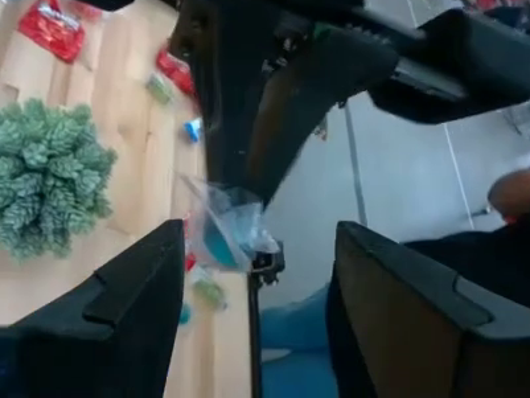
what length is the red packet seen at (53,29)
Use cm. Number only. 8.2
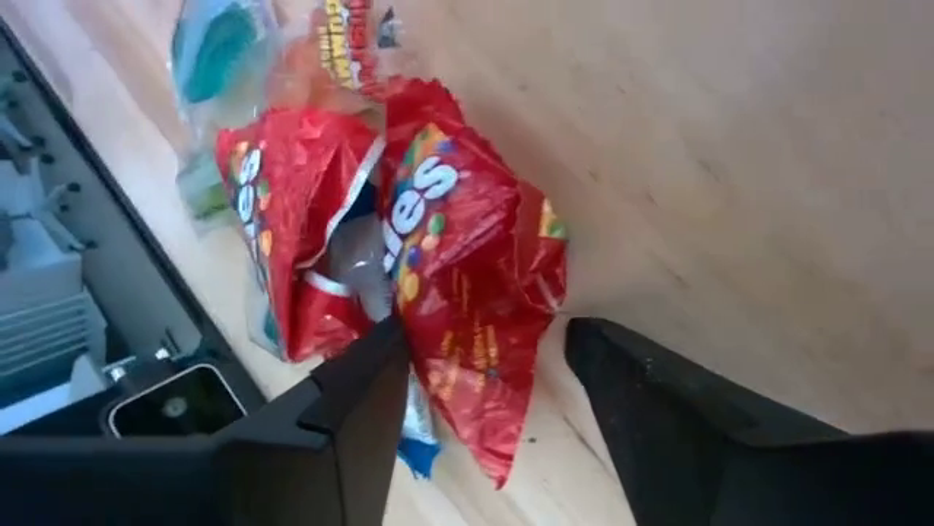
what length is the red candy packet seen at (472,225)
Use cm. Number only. 7.0
